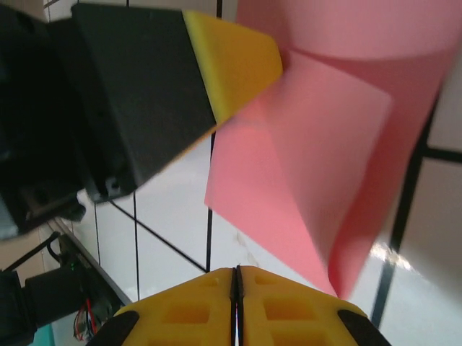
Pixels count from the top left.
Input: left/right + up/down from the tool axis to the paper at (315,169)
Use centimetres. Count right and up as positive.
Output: (+3.3, +2.2)
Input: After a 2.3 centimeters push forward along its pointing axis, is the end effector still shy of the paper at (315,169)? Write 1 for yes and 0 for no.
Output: 1
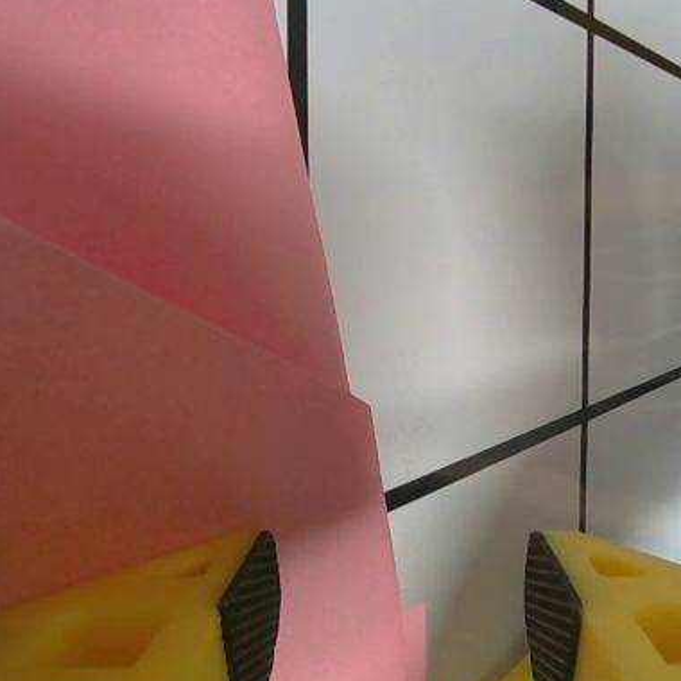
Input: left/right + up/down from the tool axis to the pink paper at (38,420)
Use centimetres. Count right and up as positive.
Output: (-3.7, +3.0)
